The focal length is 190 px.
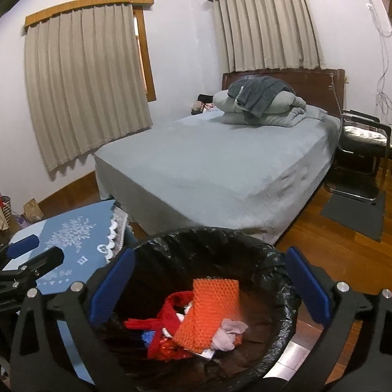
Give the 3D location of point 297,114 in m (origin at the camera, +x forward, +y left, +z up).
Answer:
(1.275, -0.835, 0.688)

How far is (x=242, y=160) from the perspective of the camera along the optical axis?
0.768m

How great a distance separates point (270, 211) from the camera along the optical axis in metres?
0.666

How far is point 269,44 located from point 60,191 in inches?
125.23

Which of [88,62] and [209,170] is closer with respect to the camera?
[209,170]

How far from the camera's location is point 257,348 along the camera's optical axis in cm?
18.9

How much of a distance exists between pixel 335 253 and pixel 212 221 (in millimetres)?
751

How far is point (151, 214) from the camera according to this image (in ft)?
2.813

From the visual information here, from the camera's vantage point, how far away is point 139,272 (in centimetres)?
34.5

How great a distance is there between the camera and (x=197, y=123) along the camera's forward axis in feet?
5.839

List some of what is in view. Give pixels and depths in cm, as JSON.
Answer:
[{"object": "pale pink scrap", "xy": [230, 330], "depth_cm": 25.3}, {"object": "black chair", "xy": [363, 141], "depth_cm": 83.9}, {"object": "black bag", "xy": [279, 265], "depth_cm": 23.9}, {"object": "blue tree-print cloth", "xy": [74, 238], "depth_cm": 44.0}]

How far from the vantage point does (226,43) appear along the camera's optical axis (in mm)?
1995

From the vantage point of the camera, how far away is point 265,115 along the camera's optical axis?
1.259m

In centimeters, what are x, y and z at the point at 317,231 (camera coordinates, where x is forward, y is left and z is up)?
(89.4, -70.4, -20.7)

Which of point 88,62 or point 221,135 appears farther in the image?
point 88,62

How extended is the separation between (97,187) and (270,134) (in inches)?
81.12

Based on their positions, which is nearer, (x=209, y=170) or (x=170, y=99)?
(x=209, y=170)

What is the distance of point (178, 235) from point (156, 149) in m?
0.921
